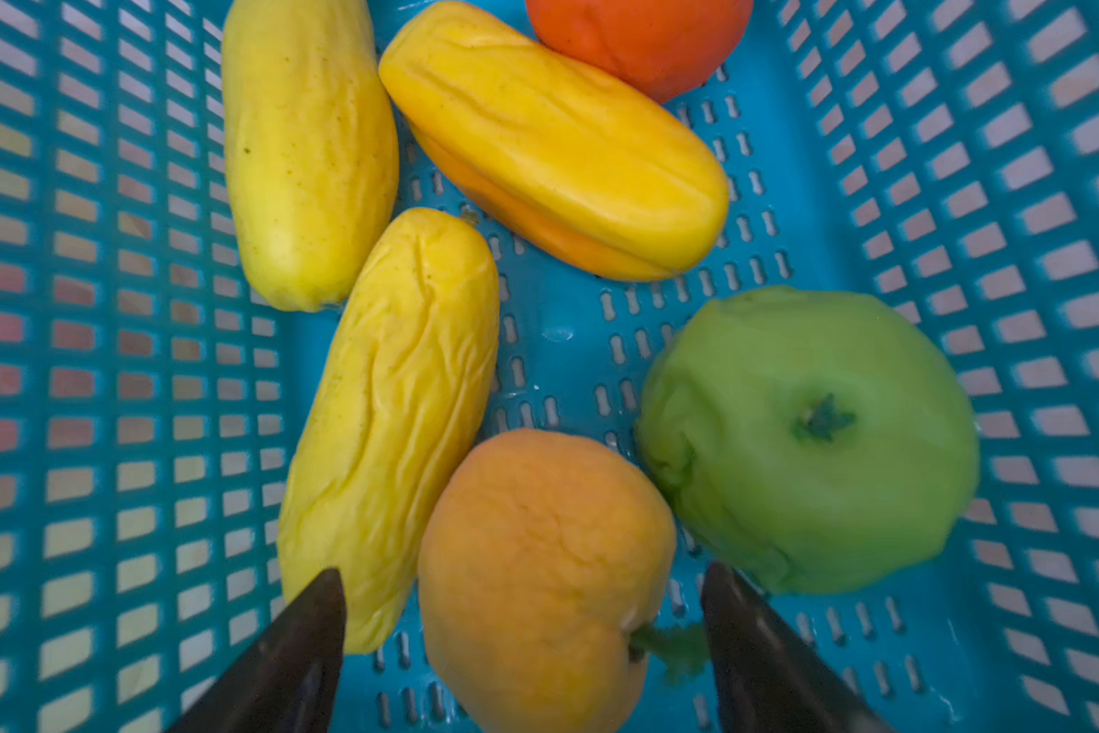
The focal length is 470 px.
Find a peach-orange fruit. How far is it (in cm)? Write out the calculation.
Location: (542, 579)
Edges: (417, 568), (646, 622)
Span in the image = √((646 - 417)² + (622 - 568)²) = 235 px
Actual span ≈ 4.8 cm
Depth = focal length · actual span / span in the image = 470 · 4.8 / 235 = 9.6 cm
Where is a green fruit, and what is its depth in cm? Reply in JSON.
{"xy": [807, 431], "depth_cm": 9.0}
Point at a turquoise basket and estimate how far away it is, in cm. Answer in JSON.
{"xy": [1047, 225], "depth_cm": 10.7}
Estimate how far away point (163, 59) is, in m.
0.149
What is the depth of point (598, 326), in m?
0.169
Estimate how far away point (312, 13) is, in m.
0.152
